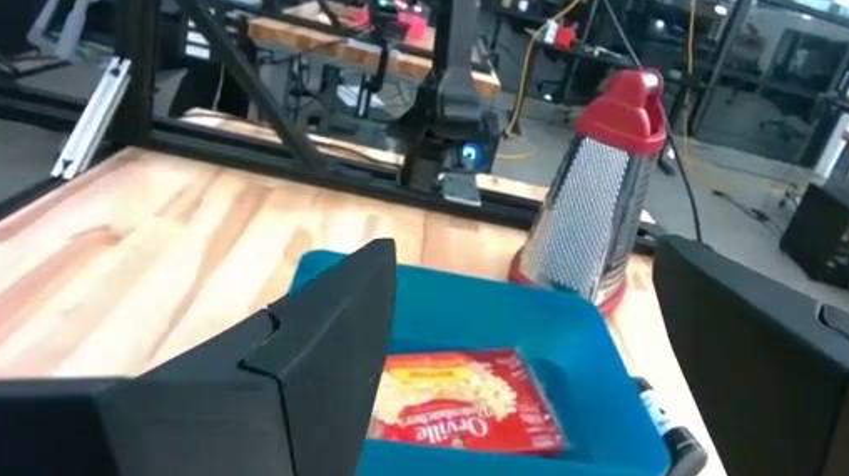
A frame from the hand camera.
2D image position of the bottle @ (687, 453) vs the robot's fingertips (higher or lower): lower
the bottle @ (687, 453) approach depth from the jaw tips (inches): 7.9
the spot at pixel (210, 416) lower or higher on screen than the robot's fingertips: lower
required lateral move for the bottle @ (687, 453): right
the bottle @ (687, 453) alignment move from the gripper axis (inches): 5.3 right / 10.7 down
